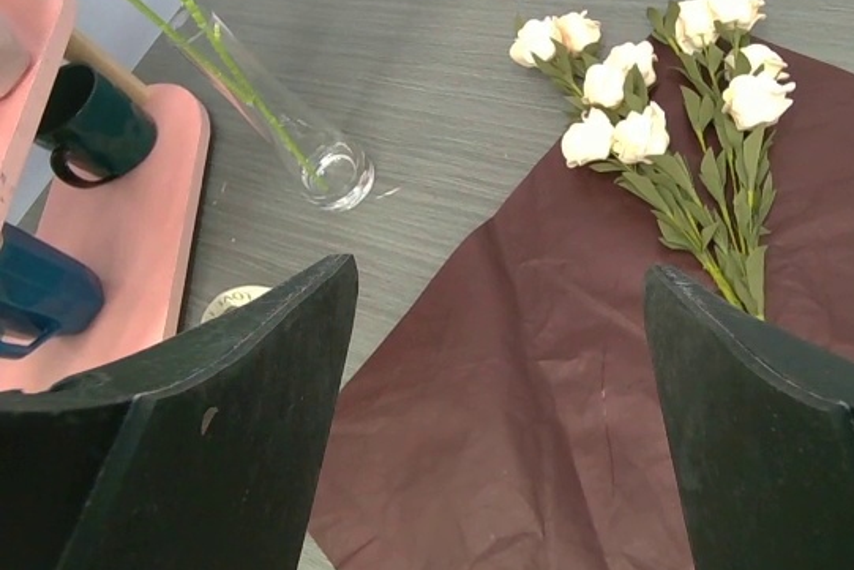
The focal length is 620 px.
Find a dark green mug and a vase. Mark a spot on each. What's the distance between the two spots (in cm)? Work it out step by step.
Dark green mug: at (92, 128), depth ≈ 56.5 cm
Vase: at (332, 168), depth ≈ 54.0 cm
Difference across the image ≈ 23.3 cm
Depth difference = 56.5 − 54.0 = 2.5 cm
Distance = √(difference across the image² + depth difference²) = √(23.3² + 2.5²) = 23.4 cm
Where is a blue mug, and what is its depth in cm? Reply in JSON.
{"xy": [51, 294], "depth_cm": 49.5}
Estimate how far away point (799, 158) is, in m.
0.470
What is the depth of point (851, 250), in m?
0.429
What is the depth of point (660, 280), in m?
0.135
